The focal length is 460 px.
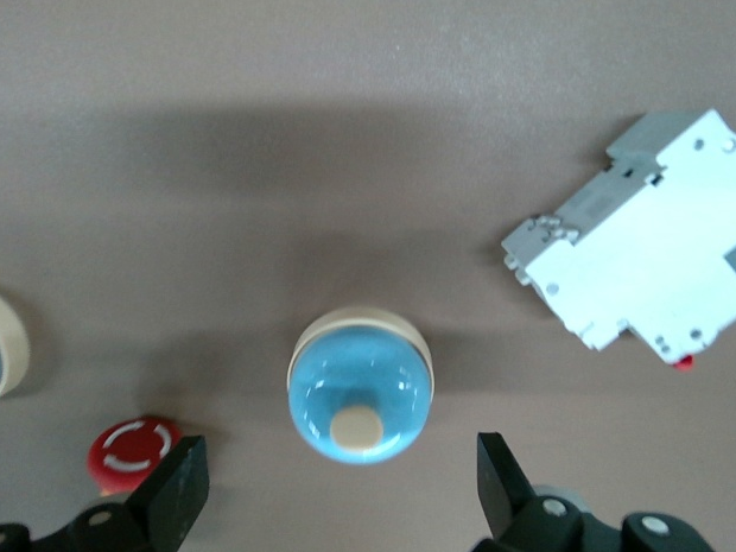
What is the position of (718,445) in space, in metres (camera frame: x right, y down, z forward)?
(0.165, 0.080, 0.213)

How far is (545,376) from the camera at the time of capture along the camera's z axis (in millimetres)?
205

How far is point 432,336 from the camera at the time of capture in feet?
0.66

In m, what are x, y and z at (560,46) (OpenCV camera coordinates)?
(0.068, -0.081, 0.161)

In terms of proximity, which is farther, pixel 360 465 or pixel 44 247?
pixel 360 465

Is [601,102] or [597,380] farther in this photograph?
[597,380]

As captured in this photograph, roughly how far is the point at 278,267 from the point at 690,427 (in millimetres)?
202

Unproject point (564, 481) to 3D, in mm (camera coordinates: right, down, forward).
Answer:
(96, 101, 223)

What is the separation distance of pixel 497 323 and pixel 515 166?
0.217ft

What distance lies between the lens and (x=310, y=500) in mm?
232

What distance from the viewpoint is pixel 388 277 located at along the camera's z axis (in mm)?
192

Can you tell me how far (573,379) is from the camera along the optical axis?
0.20 meters

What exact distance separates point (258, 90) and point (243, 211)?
0.05 m

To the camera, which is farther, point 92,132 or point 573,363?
point 573,363

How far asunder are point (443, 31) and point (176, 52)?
3.79 inches

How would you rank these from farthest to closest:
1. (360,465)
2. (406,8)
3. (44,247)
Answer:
1. (360,465)
2. (44,247)
3. (406,8)

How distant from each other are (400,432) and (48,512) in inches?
7.84

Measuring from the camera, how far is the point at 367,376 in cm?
17.3

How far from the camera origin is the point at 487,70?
0.16m

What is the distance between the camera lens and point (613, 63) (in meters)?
0.16

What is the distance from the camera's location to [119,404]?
216mm

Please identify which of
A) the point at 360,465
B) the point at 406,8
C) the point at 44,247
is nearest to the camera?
the point at 406,8

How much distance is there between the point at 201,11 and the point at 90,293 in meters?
0.12
